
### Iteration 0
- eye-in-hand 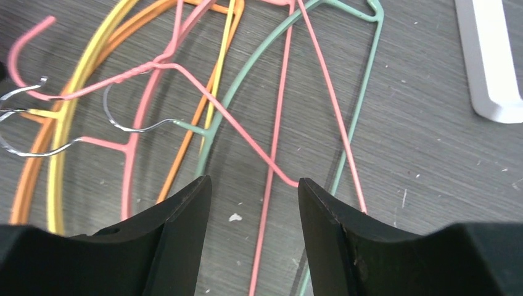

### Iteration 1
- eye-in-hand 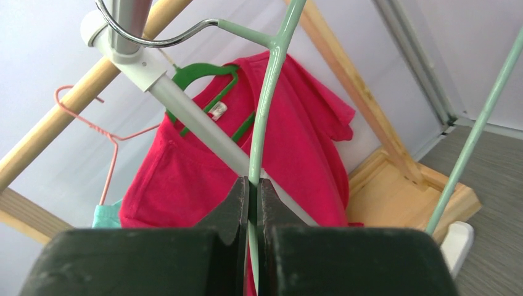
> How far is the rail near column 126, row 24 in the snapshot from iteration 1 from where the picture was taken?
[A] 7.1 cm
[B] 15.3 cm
[B] 15.3 cm
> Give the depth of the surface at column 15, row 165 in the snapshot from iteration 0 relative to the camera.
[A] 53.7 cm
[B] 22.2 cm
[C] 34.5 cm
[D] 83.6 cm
[B] 22.2 cm
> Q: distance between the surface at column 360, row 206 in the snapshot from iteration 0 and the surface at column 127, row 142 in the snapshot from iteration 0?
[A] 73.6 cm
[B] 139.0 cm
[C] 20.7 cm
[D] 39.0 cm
[C] 20.7 cm
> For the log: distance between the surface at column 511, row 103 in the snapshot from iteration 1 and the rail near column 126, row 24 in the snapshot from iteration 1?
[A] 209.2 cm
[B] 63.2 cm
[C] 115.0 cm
[B] 63.2 cm
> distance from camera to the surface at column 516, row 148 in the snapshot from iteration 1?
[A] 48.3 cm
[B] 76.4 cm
[A] 48.3 cm
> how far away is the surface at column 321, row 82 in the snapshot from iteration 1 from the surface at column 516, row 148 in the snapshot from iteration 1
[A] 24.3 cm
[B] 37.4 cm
[B] 37.4 cm
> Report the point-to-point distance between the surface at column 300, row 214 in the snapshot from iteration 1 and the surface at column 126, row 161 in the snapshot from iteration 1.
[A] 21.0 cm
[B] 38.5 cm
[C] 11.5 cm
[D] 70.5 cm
[B] 38.5 cm
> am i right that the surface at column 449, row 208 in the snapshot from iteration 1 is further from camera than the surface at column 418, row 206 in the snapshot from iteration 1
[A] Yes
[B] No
[B] No
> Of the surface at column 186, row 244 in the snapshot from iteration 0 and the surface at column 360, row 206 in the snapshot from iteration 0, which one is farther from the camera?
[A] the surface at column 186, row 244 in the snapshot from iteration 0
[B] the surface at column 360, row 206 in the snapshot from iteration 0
[B] the surface at column 360, row 206 in the snapshot from iteration 0
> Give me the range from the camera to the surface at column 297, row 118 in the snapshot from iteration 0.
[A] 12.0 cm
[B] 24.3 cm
[B] 24.3 cm
